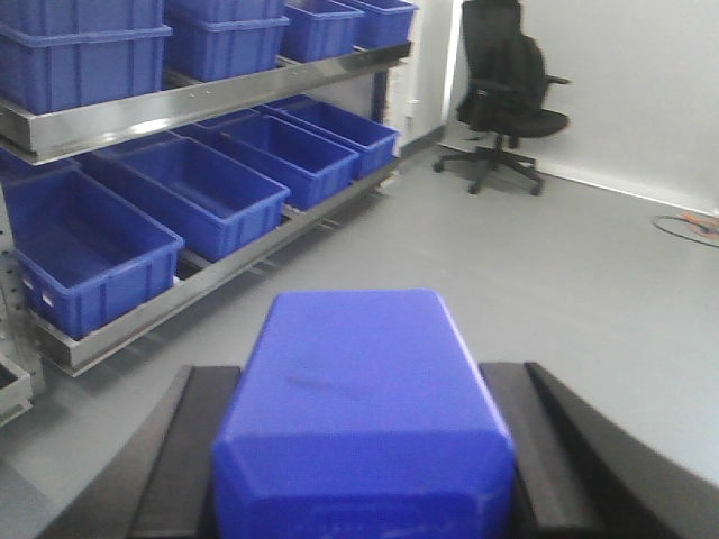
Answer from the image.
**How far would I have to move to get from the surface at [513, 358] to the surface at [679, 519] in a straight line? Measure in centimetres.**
177.5 cm.

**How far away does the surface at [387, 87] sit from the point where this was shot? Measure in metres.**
2.677 m.

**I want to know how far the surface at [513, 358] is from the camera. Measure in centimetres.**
175.0 cm.

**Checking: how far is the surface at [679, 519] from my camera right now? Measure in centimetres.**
6.3 cm.

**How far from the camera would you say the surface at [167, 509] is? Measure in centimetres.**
7.4 cm.

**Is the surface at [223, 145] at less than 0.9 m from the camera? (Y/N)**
N.

